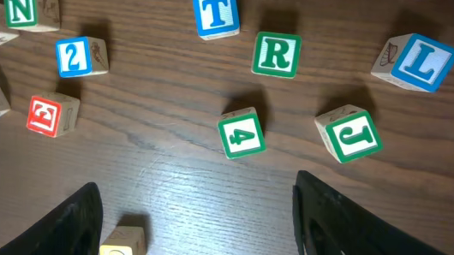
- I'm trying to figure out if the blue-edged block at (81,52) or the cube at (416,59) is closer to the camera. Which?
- The cube
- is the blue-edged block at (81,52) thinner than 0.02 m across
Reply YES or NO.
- NO
